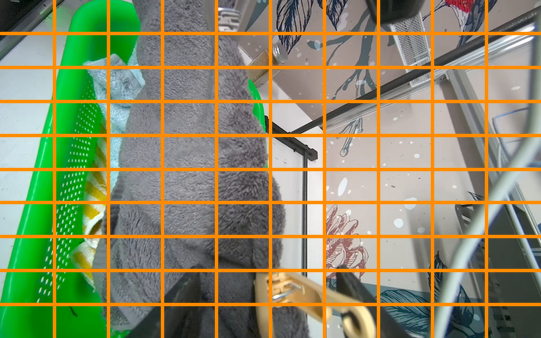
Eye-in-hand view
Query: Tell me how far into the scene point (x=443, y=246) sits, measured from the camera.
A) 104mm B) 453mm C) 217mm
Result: B
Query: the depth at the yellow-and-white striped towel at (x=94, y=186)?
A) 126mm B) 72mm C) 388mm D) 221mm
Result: D
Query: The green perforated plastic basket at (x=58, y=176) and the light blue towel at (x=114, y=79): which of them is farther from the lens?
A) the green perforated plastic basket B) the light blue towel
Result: B
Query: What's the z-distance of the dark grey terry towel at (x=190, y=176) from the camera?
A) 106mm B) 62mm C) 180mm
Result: A
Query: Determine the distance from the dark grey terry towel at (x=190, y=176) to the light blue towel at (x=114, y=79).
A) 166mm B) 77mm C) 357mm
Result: A
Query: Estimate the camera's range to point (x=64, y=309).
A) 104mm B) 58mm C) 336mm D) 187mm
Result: D
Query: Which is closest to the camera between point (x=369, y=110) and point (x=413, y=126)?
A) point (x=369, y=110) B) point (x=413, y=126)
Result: B
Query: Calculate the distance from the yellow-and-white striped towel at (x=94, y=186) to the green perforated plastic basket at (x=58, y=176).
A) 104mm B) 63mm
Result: B
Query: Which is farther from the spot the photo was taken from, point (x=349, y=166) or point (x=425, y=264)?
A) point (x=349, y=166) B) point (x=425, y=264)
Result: A
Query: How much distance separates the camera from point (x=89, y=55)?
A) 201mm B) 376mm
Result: A
